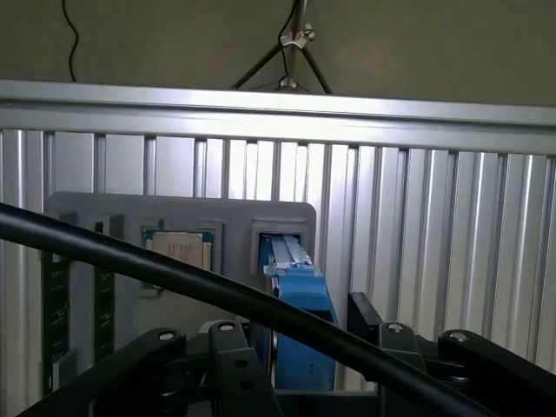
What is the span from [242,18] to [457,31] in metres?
0.705

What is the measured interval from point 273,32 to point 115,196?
100.0cm

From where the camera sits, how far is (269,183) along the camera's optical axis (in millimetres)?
270

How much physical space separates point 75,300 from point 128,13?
1107 mm

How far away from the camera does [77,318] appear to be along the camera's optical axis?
0.861ft

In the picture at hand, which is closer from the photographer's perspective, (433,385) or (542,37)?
(433,385)

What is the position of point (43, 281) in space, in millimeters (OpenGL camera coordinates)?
(-165, -49, -238)

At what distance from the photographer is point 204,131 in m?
0.267

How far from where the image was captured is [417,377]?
75 millimetres

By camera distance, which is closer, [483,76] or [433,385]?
[433,385]

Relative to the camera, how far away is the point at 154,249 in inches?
9.78

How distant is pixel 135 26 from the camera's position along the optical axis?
1.067 meters

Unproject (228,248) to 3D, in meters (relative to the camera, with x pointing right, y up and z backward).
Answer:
(-0.037, -0.027, -0.262)

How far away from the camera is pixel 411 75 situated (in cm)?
110.9

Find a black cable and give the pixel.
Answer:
[174, 278]

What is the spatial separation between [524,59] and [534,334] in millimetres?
1202

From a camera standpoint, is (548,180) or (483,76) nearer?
(548,180)

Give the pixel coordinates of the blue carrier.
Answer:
(300, 304)

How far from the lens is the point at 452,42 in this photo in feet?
3.659
